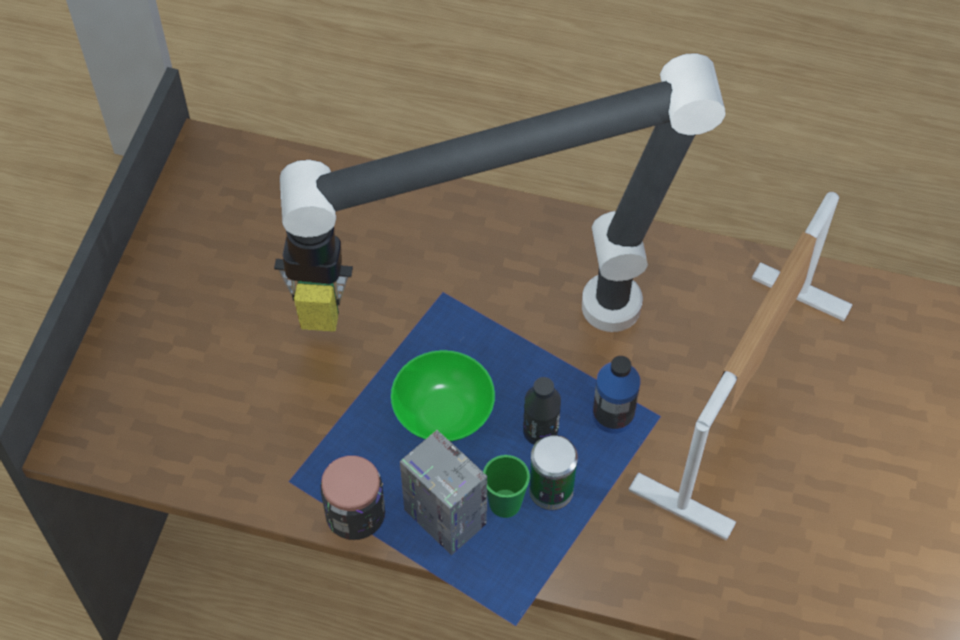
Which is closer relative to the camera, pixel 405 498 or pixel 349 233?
pixel 405 498

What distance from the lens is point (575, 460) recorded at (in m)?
2.242

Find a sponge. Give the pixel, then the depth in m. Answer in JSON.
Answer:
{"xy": [316, 306], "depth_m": 2.382}

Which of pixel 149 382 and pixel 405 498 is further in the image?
pixel 149 382

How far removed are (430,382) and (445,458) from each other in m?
0.258

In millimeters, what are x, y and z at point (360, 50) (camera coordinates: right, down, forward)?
(-286, -645, 3772)

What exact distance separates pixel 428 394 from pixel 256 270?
366mm

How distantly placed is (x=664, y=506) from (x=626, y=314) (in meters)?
0.322

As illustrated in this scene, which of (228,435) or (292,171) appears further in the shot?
(228,435)

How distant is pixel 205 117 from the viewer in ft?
12.018

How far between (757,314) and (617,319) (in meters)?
0.323

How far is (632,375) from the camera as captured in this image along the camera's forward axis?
2306 millimetres

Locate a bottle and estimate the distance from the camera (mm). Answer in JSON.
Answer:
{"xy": [541, 410], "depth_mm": 2302}

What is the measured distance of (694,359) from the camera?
247.0cm

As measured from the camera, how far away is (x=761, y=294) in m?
2.534

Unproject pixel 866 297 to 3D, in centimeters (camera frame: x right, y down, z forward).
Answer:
(62.1, -3.6, 253.2)

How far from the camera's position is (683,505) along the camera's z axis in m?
2.307

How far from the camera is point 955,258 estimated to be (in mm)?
3459

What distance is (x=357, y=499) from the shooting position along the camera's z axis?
221.9 centimetres
